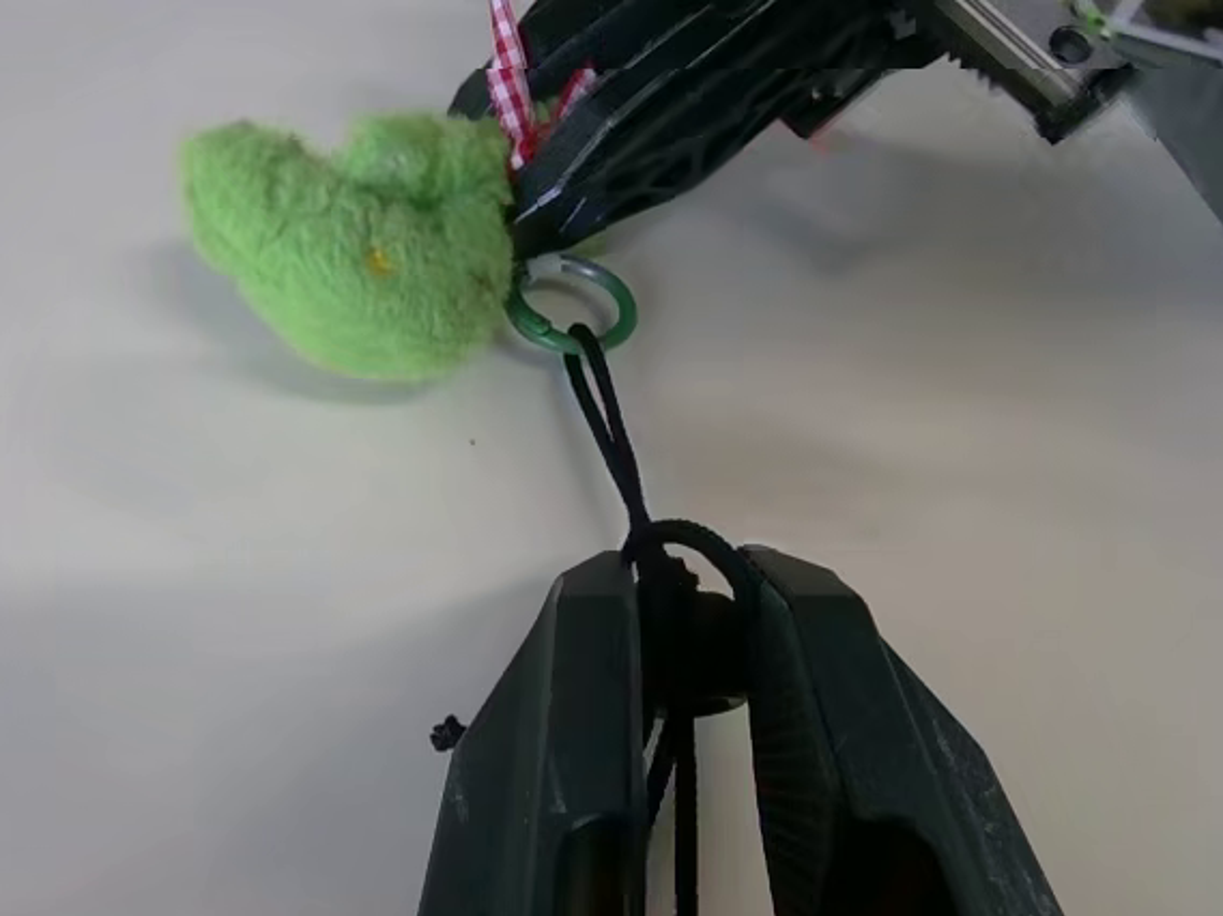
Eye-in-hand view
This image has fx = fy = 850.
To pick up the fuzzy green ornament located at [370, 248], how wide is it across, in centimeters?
about 4.3 cm
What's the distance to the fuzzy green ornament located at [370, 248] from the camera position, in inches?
about 4.5 in
